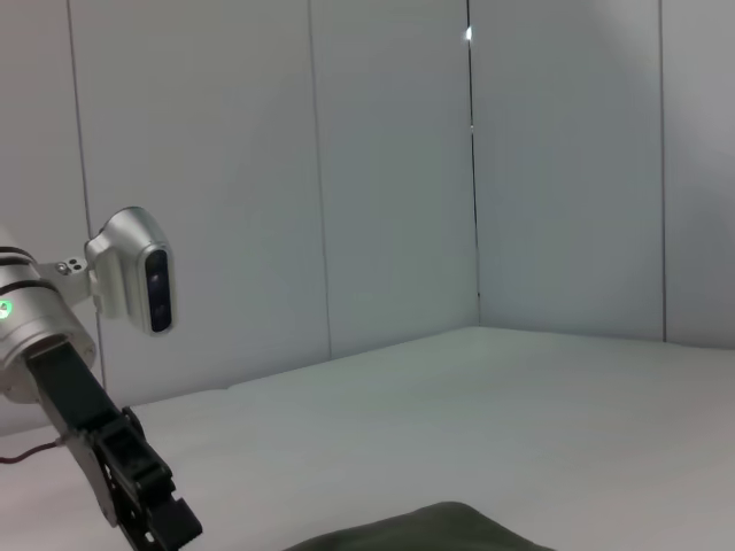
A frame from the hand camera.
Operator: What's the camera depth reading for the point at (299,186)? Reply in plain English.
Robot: About 1135mm from the camera.
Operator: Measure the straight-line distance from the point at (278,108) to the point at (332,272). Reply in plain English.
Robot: It comes to 283mm.
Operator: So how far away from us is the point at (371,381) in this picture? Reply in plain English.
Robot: I'd say 980mm.
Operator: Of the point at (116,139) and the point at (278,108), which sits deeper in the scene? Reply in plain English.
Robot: The point at (278,108) is farther.
